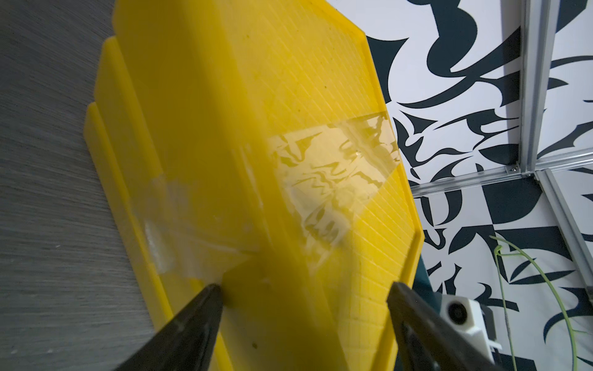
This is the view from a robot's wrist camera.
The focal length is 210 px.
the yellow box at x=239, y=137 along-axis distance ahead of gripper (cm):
0.6
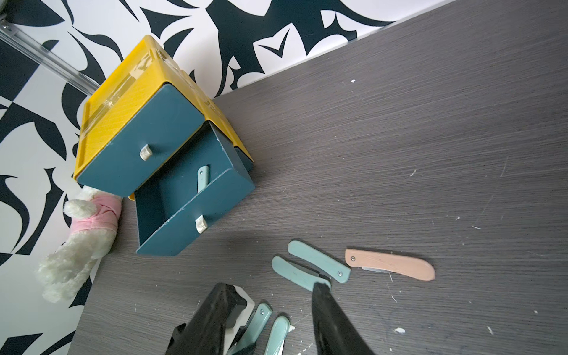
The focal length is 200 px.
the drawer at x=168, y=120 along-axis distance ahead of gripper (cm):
21.9
